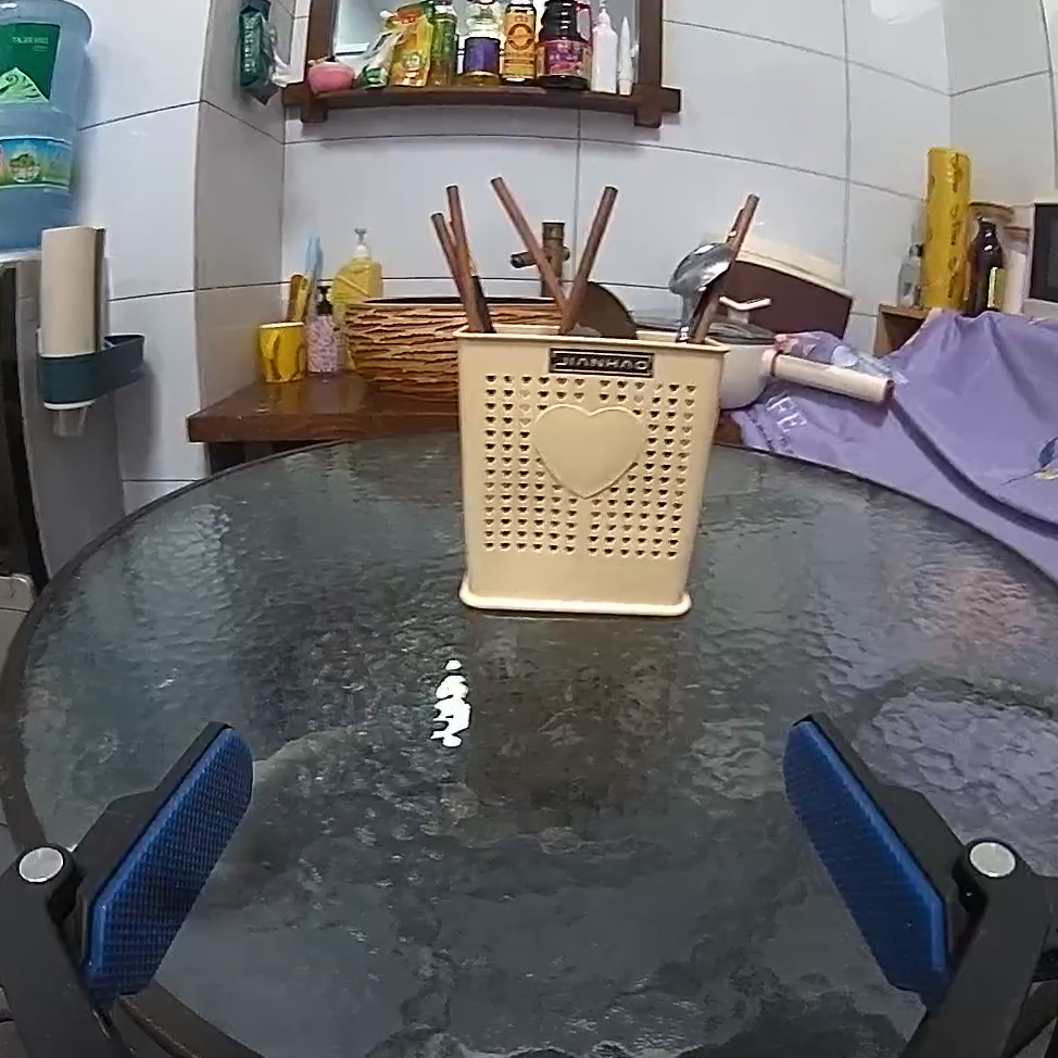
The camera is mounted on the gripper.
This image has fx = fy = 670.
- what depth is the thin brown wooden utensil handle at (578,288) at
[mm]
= 350
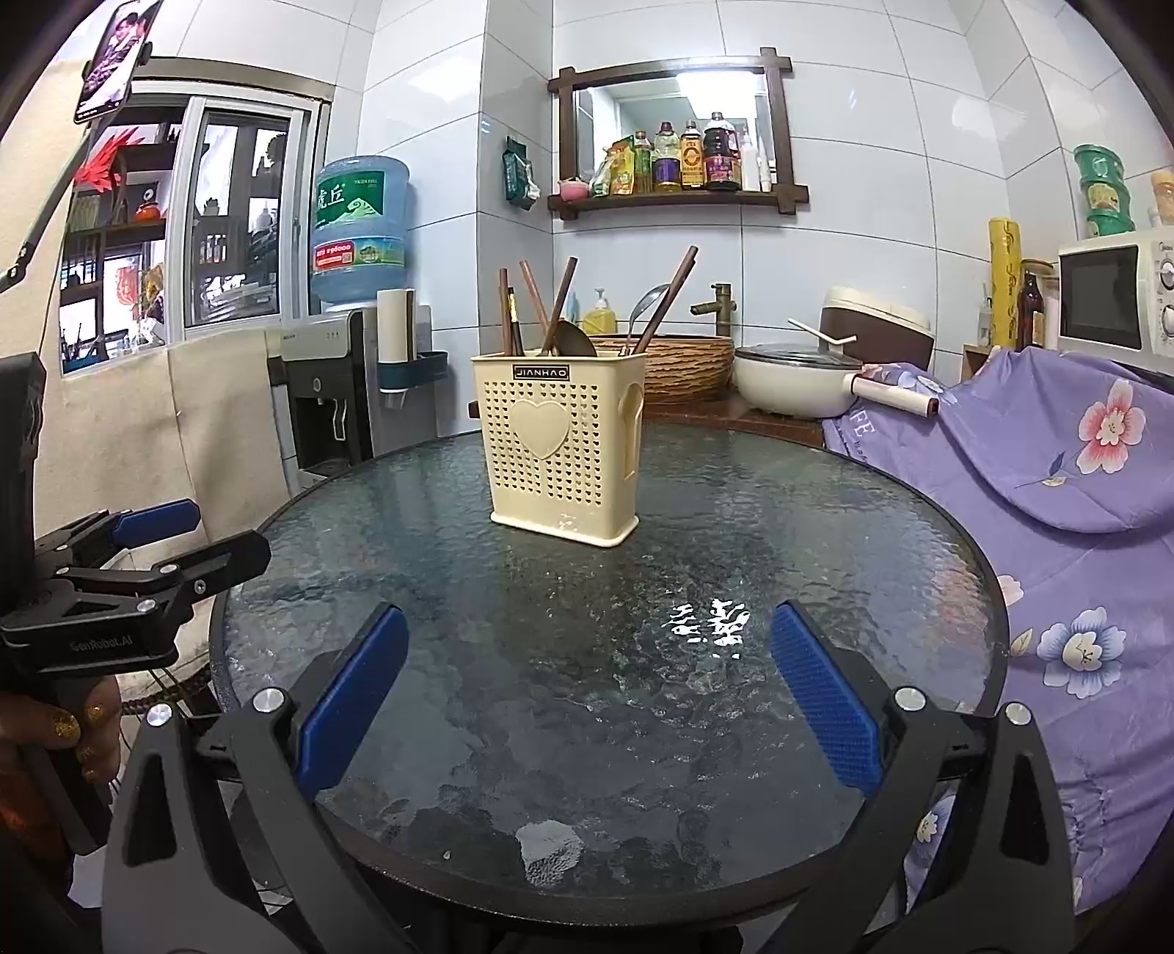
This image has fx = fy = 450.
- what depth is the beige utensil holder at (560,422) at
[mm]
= 356
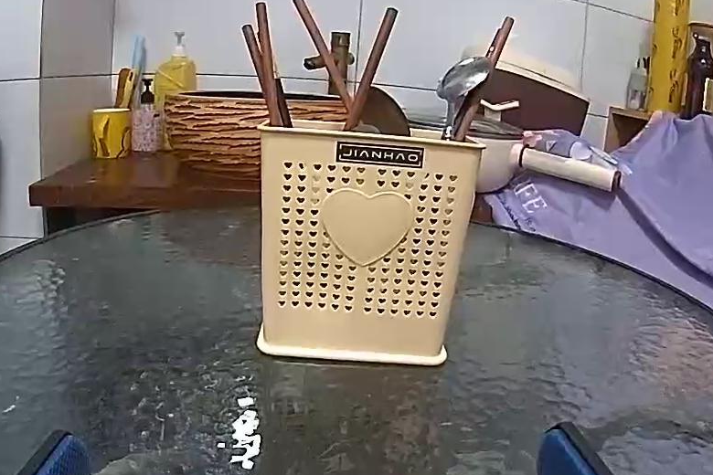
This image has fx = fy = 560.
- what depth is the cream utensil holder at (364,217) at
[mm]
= 350
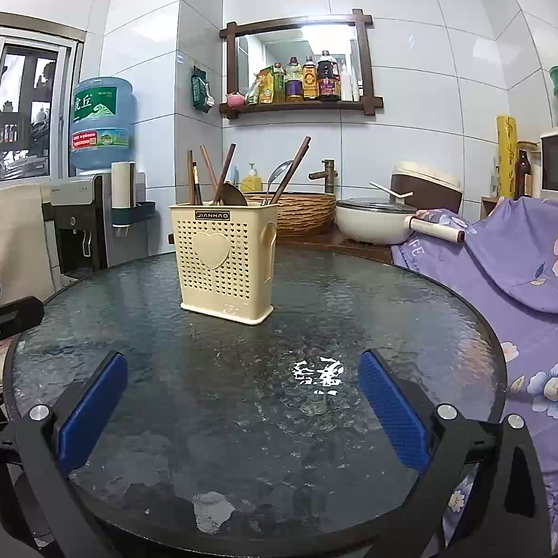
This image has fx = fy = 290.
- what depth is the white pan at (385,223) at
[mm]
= 773
